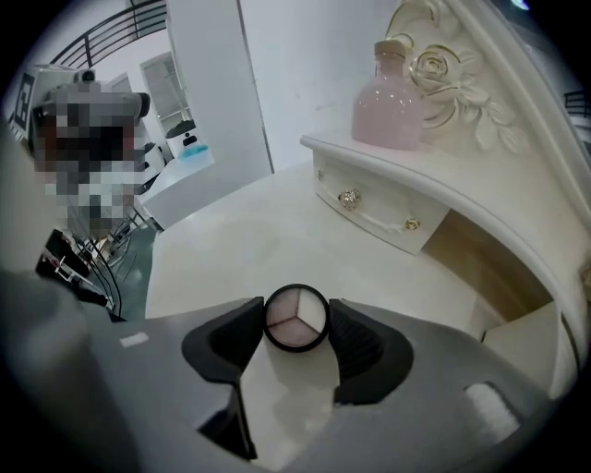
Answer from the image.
1. Can you tell how far the round black compact at pixel x=296, y=318 is from the camera in cm? Digits only.
9.1
2. Tell me how far it is between the spot at x=205, y=272 and the white vanity table at pixel x=269, y=241. Answer in cm. Digits only.
8.5
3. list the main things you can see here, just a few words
vanity table, bottle, compact, drawer, gripper
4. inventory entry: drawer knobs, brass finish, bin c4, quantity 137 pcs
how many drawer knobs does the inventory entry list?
137 pcs
5. If I'm looking through this camera, how far away is the raised drawer shelf at pixel x=389, y=200 in cm? Digits only.
11.3
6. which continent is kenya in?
kenya is in africa.
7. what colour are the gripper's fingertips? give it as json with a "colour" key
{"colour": "black"}
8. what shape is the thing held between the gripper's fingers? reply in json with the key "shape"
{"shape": "round"}
